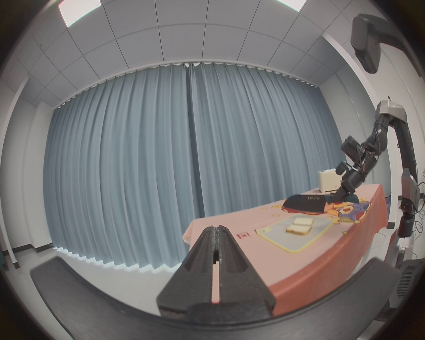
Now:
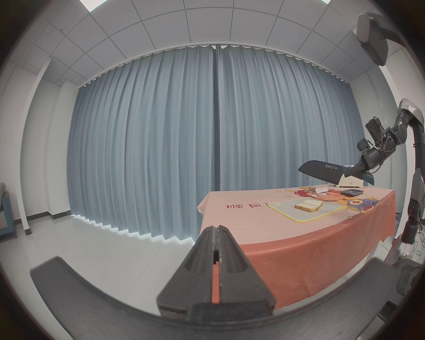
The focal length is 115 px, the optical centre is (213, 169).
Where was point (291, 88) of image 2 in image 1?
[264, 100]
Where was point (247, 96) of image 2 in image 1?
[222, 113]
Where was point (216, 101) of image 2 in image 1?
[191, 120]
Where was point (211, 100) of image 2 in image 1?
[185, 119]
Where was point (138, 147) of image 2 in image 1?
[114, 173]
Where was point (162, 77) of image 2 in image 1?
[135, 97]
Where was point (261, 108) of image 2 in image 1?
[237, 123]
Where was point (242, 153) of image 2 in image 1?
[222, 171]
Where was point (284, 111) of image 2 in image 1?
[260, 123]
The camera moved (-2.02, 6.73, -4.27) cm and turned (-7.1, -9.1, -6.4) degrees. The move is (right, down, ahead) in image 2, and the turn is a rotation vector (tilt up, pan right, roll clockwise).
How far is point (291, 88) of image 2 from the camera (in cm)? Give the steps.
In image 1: (264, 100)
Lens distortion: too large to triangulate
Depth by eye ≈ 124.6 cm
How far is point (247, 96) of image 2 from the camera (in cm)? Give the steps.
In image 1: (222, 113)
Lens distortion: too large to triangulate
Depth by eye ≈ 126.1 cm
